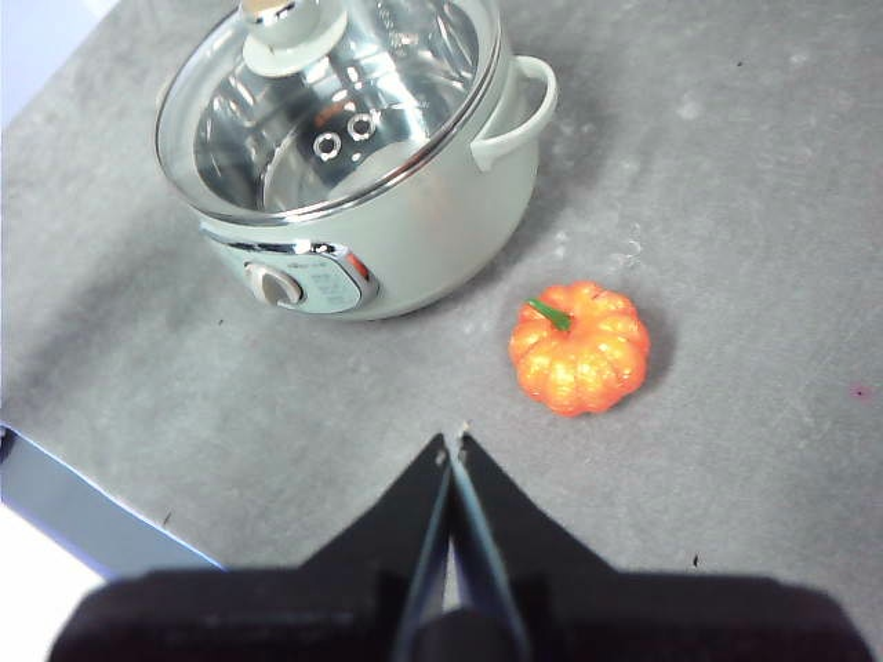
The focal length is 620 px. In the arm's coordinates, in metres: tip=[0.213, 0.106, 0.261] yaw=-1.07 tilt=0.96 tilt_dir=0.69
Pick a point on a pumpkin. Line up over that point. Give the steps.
Pumpkin: pixel (580, 350)
Going straight down, the gripper lands at: (561, 616)
Offset right in the picture ~ 0.027 m
Offset up in the picture ~ 0.133 m
Picture right, in the arm's axes = (cos(yaw), sin(yaw)) = (cos(-1.07), sin(-1.07)) = (0.480, -0.877)
Picture up, in the arm's axes = (-sin(yaw), cos(yaw)) = (0.877, 0.480)
Move = offset right * picture right + offset up * picture up = 0.027 * (0.480, -0.877) + 0.133 * (0.877, 0.480) = (0.130, 0.040) m
Goal = tip + move = (0.213, 0.106) + (0.130, 0.040) = (0.343, 0.146) m
Length of the move = sqrt(0.130**2 + 0.040**2) = 0.136 m
Already lined up (within 0.02 m)? 0.136 >= 0.02, so no
